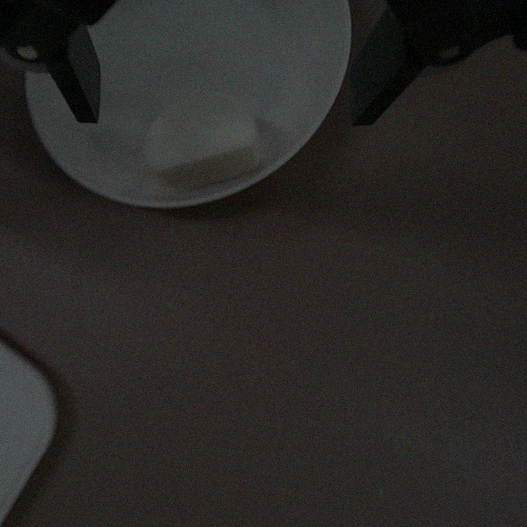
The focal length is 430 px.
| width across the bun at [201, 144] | 7 cm |
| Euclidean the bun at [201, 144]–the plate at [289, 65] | 7 cm |
